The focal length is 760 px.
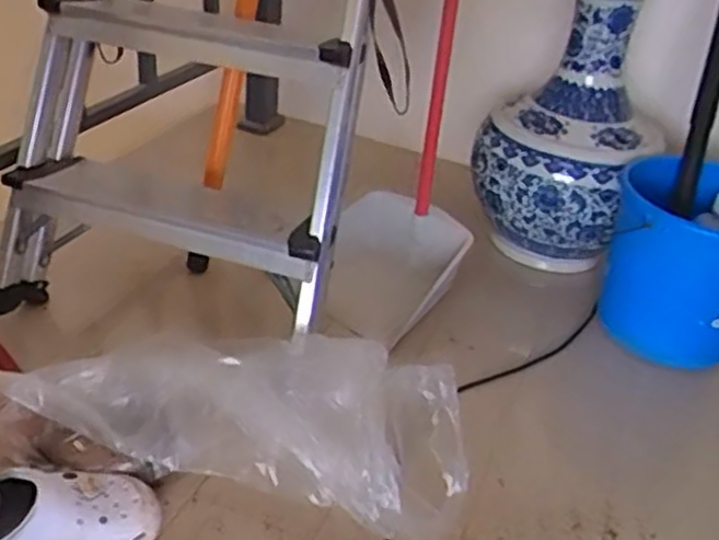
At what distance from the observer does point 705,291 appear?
1034 mm

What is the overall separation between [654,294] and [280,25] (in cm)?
94.2

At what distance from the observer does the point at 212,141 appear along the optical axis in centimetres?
118.2

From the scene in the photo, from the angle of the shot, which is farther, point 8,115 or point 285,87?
point 285,87

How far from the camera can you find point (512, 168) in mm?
1226

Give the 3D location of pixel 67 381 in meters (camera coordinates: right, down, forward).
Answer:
(-0.326, 0.125, 0.849)

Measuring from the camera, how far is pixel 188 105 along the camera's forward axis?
3.934 ft

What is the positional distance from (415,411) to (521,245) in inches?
20.31

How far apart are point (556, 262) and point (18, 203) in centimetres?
84.2

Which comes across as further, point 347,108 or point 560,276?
point 560,276

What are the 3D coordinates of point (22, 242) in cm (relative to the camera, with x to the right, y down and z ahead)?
(-47.5, -3.9, 106.6)

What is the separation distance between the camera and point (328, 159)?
37.07 inches

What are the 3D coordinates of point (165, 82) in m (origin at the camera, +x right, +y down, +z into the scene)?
(-0.323, -0.313, 1.264)

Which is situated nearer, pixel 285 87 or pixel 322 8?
pixel 322 8

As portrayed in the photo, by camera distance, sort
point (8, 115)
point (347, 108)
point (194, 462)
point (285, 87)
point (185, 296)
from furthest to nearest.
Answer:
point (285, 87) → point (185, 296) → point (8, 115) → point (347, 108) → point (194, 462)

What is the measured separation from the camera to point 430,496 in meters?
0.903

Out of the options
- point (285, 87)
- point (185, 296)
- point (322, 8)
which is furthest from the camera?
point (285, 87)

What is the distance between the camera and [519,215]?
125.2cm

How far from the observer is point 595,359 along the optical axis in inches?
45.89

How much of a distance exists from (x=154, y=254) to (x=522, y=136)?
0.629 meters

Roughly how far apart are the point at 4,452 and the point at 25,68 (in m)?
0.501

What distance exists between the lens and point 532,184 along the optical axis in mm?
1208

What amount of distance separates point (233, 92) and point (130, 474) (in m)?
0.595
